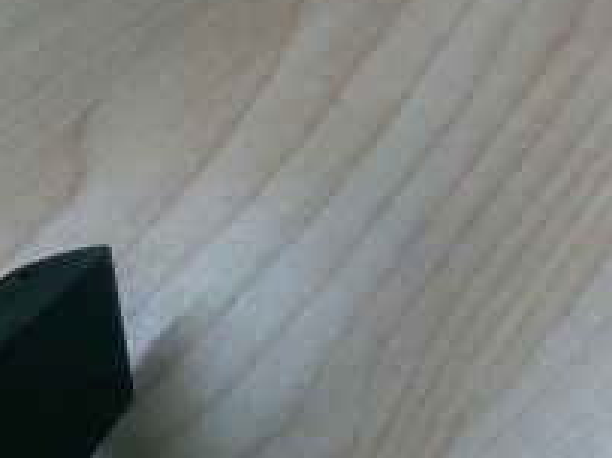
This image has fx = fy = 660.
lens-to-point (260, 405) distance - 9.6 centimeters
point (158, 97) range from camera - 12.4 centimeters
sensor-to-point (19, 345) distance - 6.9 centimeters
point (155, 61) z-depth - 12.8 centimeters
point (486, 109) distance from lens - 11.5 centimeters
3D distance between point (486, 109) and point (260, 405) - 6.4 centimeters
